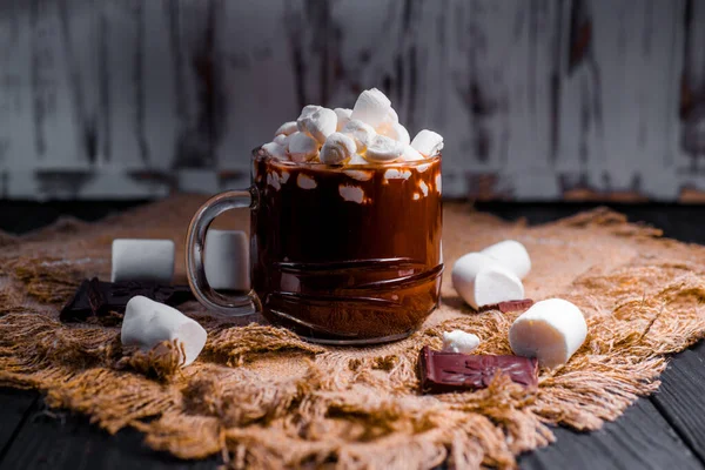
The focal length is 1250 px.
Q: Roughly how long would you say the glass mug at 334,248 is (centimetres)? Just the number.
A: 10.1
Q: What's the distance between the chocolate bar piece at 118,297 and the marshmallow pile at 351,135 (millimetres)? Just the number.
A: 137
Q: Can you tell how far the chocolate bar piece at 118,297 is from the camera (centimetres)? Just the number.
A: 55.2
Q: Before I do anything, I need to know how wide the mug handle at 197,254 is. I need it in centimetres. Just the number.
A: 3.1
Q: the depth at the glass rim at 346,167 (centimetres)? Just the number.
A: 48.5
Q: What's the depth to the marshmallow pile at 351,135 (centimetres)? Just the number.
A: 49.1
